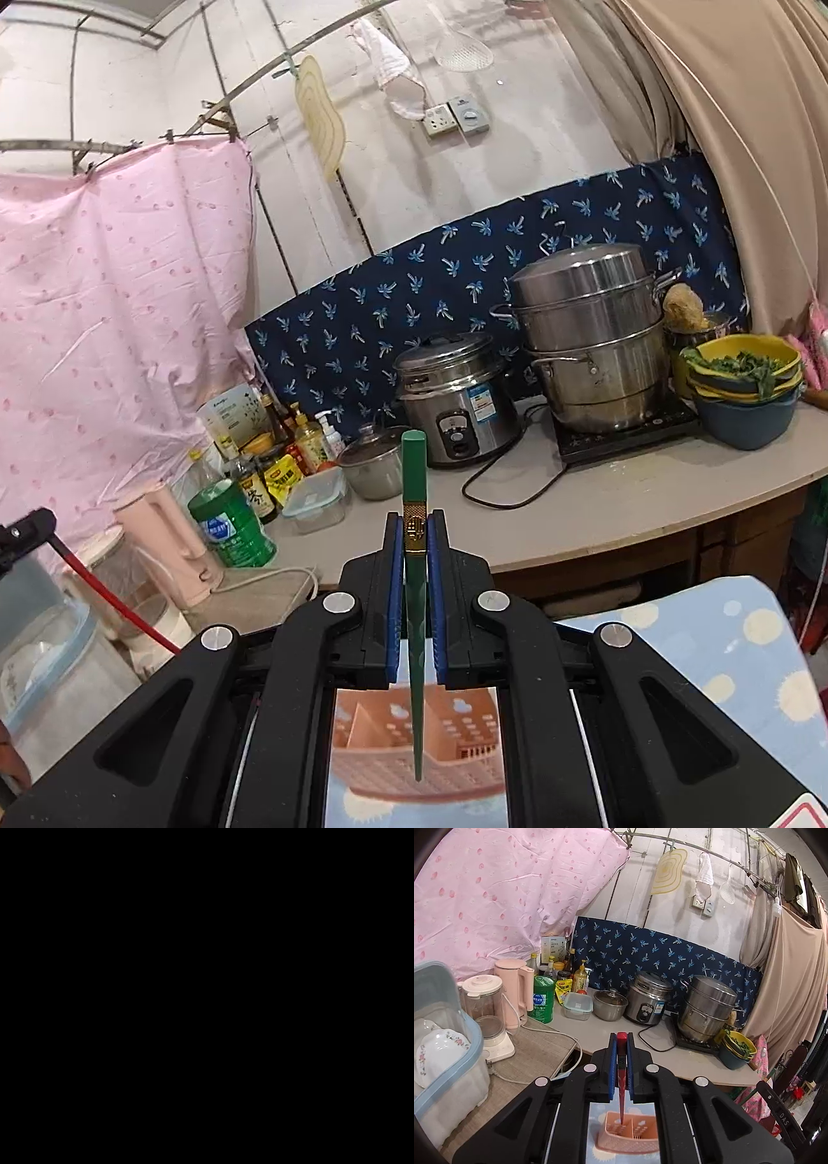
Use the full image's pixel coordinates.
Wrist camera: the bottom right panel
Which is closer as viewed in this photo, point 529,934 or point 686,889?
point 529,934

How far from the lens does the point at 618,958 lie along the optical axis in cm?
106.3

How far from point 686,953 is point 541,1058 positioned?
97.7 cm

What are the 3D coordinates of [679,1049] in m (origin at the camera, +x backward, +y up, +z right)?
(-0.745, -0.273, 0.296)

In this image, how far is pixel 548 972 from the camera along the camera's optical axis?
2.539 ft

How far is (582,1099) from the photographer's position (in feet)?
0.17

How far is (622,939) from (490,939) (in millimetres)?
787

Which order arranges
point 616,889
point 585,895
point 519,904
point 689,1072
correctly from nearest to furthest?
1. point 519,904
2. point 689,1072
3. point 585,895
4. point 616,889

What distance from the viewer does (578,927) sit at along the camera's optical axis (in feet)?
3.37

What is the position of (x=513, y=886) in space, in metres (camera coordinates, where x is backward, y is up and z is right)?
(-0.379, 0.402, -0.399)

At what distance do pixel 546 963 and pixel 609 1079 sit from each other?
95.8 cm

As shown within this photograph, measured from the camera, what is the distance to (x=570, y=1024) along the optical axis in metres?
0.70

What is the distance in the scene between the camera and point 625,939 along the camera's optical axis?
100.1cm

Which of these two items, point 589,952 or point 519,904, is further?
point 589,952

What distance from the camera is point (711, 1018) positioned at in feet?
2.21

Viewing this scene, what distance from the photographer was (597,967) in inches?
44.64

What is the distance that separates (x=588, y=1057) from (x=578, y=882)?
35.79 inches
